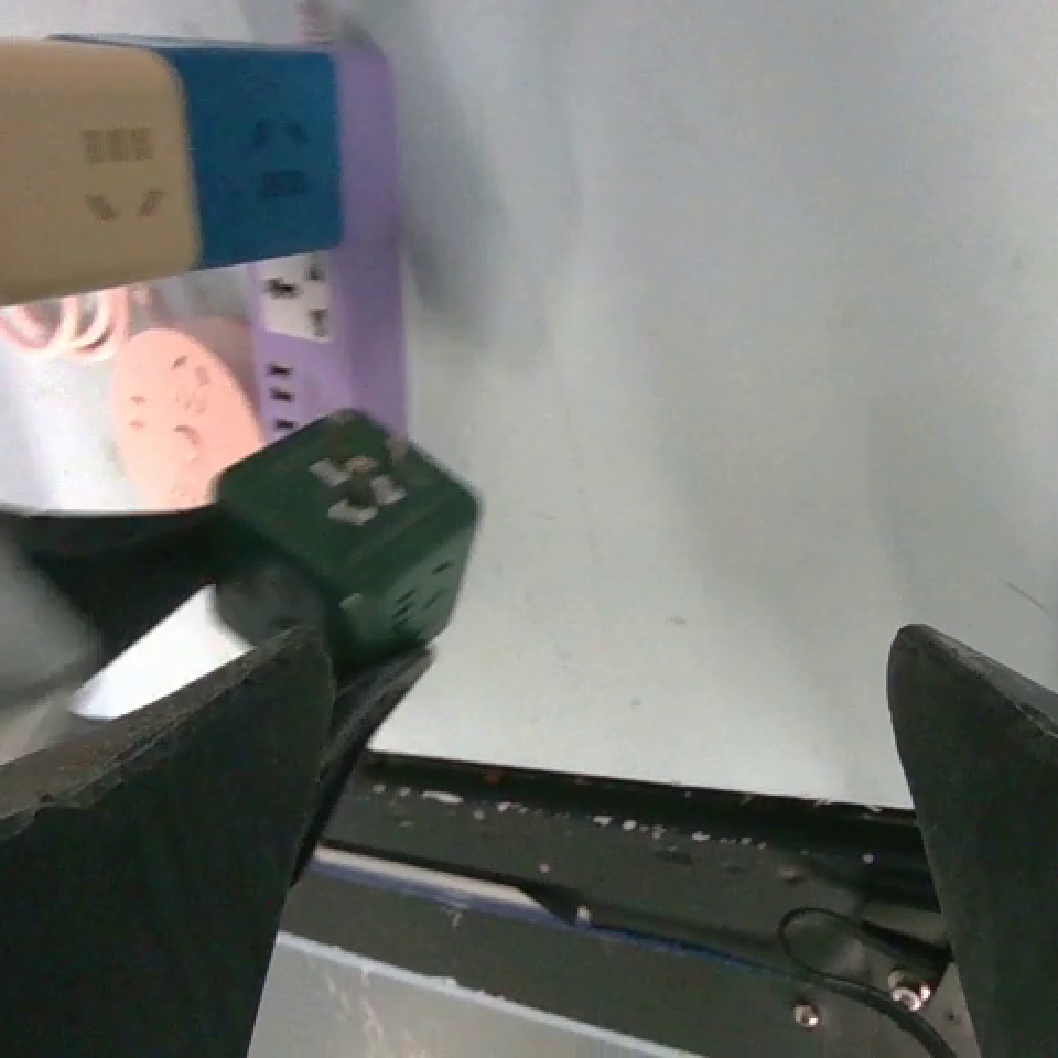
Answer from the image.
Of the two upright gridlines in a rule-of-thirds overlay, which one, left or right, is closer to the purple power strip?
left

Should the camera pan right to bring the purple power strip to the centre of the shot?
no

